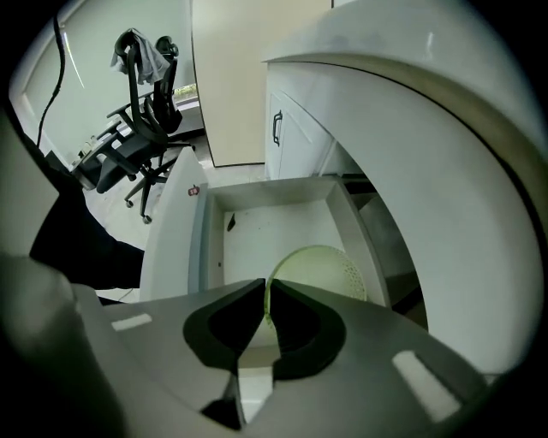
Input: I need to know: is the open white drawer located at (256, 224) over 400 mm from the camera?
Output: No.
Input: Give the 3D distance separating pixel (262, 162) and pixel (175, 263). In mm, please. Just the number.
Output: 1139
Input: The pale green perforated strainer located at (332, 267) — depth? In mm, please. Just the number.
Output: 124
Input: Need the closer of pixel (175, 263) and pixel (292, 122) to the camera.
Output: pixel (175, 263)
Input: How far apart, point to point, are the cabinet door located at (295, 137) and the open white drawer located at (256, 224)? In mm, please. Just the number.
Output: 244
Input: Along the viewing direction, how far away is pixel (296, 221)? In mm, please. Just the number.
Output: 241
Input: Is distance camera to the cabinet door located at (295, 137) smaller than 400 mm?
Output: Yes.
